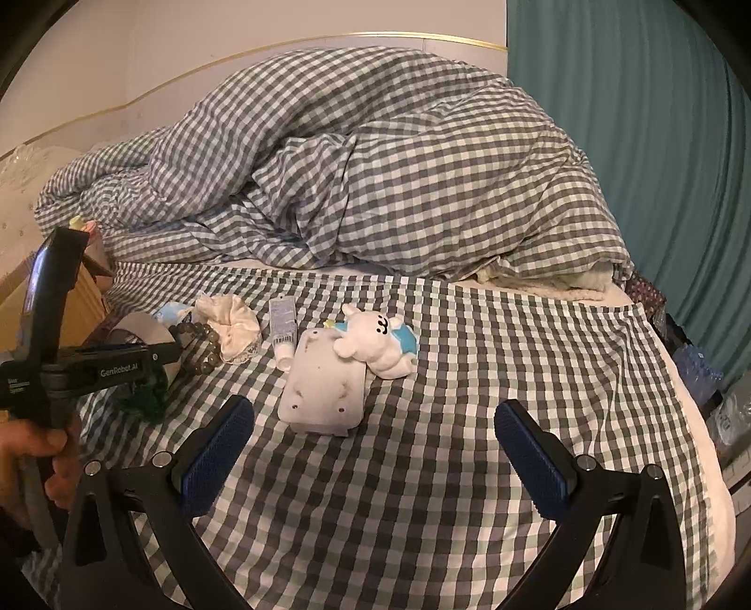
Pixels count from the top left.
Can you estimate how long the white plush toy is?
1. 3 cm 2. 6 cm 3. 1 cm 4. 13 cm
2.

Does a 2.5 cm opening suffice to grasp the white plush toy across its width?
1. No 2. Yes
1.

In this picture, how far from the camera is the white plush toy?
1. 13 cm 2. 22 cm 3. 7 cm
2.

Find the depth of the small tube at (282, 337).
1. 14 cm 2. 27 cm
2.

